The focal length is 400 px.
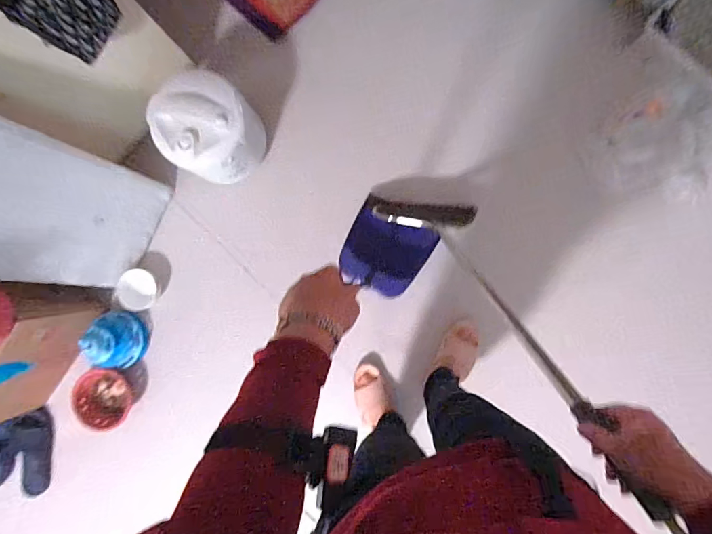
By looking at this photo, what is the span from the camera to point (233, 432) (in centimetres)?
34.7

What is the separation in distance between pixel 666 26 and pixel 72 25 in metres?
1.442

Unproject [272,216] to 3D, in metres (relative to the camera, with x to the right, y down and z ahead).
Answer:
(-0.288, -0.175, 1.393)

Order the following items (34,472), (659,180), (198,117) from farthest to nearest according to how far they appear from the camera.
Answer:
(34,472), (659,180), (198,117)

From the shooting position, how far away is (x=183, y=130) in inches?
41.84

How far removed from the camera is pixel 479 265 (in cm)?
149.6

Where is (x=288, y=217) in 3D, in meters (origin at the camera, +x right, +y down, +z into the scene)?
(-0.237, -0.176, 1.420)

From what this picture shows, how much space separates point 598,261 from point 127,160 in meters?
1.497

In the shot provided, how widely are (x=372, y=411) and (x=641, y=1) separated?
137.2 centimetres

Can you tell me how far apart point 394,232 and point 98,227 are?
2.860 ft

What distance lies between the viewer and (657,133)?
3.569ft

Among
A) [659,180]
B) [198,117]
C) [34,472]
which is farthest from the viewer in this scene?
[34,472]

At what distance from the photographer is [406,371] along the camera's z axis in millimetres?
1243

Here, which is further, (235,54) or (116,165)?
(235,54)

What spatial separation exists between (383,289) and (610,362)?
2.730 ft

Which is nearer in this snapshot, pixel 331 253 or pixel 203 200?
pixel 203 200

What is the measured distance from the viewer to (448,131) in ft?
4.504

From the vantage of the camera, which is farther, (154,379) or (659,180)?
(154,379)

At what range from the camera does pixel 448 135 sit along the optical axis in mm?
1379

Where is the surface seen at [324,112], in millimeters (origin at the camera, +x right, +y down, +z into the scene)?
(-103, -513, 1335)

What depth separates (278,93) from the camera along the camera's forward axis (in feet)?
4.757

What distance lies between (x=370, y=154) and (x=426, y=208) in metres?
0.344

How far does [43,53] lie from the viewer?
0.856 metres
